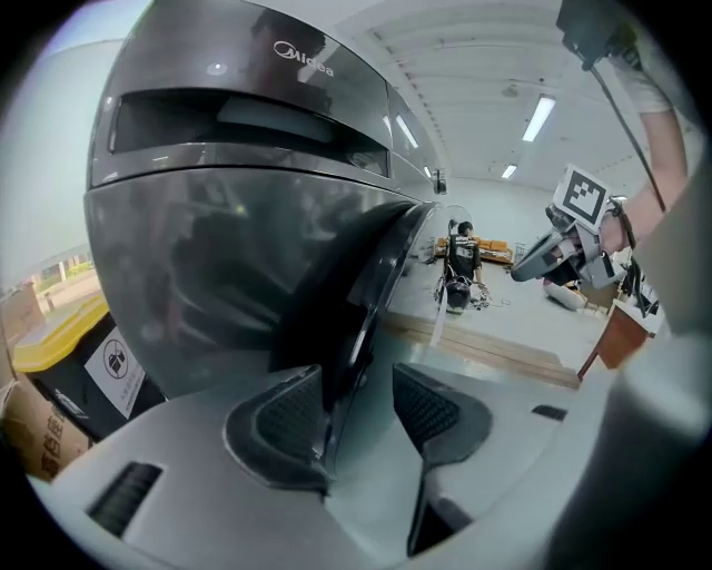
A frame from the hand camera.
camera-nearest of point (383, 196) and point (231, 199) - point (231, 199)
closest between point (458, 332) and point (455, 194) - point (458, 332)
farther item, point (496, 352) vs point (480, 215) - point (480, 215)
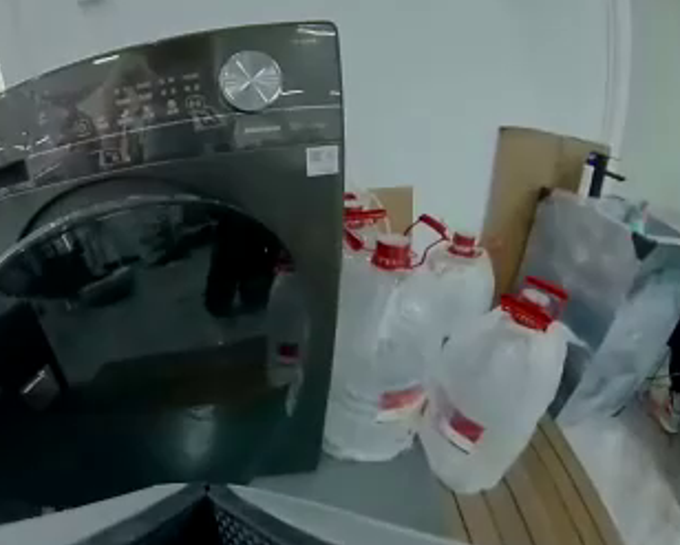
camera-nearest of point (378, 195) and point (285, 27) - point (285, 27)
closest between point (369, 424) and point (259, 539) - point (259, 539)
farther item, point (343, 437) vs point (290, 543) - point (343, 437)
